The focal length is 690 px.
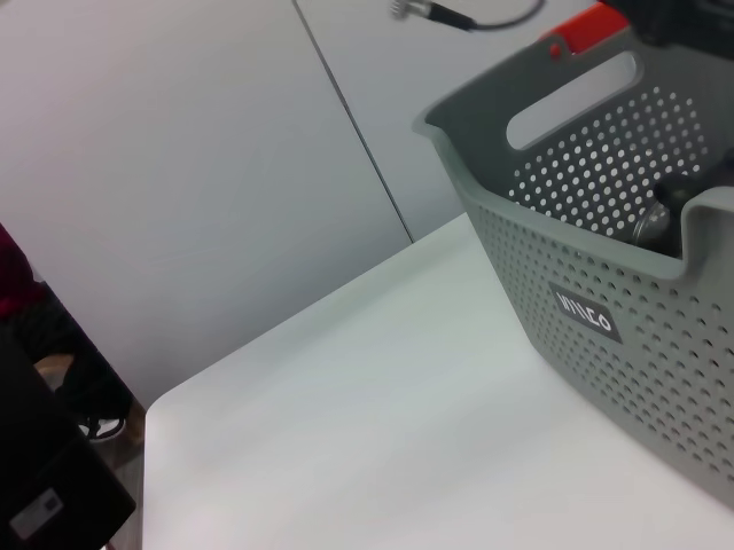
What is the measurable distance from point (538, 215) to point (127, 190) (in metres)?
0.54

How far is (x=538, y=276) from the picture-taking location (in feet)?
1.25

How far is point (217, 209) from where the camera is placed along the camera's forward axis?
773mm

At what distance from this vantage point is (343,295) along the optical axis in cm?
75.6

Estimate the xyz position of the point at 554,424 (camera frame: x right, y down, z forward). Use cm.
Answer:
(11.3, 9.1, 43.5)

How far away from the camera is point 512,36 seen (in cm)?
79.1

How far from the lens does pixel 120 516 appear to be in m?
0.79

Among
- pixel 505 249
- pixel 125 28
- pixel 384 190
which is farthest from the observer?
pixel 384 190

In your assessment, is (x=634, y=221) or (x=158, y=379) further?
(x=158, y=379)

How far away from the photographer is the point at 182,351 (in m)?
0.83

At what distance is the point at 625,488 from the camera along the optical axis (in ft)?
1.22

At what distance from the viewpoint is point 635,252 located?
26.9 centimetres

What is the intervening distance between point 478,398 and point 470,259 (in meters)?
0.22

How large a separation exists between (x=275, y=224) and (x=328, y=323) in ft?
0.50

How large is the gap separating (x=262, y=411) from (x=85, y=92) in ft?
1.20

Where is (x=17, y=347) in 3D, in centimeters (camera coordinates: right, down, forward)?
(-34.4, 6.6, 67.8)

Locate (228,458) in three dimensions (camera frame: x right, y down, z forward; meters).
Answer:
(-0.121, 0.150, 0.582)

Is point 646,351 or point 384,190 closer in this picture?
point 646,351

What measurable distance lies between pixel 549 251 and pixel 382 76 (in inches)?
18.86

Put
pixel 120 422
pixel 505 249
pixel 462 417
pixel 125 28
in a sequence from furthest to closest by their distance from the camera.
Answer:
pixel 120 422, pixel 125 28, pixel 462 417, pixel 505 249

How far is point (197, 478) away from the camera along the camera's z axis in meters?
0.58

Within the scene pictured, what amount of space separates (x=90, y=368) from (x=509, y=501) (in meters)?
2.03

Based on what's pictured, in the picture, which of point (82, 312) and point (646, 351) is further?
point (82, 312)
